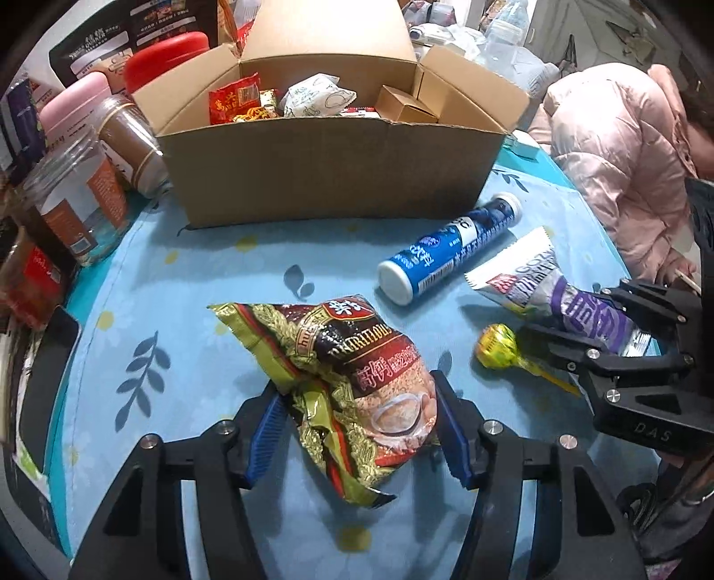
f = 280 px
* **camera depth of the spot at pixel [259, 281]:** 16.6 cm.
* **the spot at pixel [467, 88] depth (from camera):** 17.7 cm.
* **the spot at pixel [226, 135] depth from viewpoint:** 12.3 cm.
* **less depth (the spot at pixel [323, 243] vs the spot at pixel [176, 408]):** The spot at pixel [176, 408].
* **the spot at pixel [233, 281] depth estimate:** 16.5 cm.
